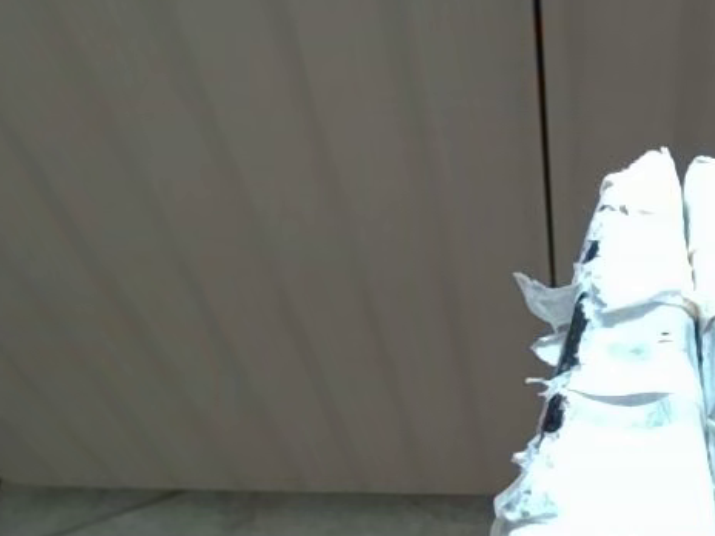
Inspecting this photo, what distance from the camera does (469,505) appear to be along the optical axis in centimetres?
79.0

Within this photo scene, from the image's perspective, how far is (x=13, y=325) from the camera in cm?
62.5

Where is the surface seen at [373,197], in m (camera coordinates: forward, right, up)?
(0.477, 0.010, 0.032)

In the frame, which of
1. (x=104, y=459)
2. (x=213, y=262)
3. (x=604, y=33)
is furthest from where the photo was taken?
(x=104, y=459)

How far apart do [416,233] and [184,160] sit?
0.110m

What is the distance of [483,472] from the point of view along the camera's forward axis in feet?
2.311

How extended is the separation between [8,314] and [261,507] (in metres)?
0.290

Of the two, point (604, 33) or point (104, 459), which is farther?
point (104, 459)

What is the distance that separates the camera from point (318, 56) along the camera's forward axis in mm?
410

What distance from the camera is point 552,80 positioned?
0.397m

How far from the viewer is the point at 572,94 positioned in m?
0.401

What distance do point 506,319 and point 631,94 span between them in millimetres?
183

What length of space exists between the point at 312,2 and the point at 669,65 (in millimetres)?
139

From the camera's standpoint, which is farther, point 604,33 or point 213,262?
point 213,262

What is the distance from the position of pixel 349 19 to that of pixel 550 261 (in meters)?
0.171

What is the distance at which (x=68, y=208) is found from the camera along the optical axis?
20.59 inches

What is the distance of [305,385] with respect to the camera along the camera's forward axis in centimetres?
63.5

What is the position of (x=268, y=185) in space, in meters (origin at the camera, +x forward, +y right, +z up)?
(0.481, -0.037, 0.037)

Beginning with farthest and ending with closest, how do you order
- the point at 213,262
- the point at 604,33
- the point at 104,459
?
the point at 104,459
the point at 213,262
the point at 604,33

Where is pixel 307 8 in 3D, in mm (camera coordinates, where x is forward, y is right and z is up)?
(392, -17, 98)

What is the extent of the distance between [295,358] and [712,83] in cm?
31.2

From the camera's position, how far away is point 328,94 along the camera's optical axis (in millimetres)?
427
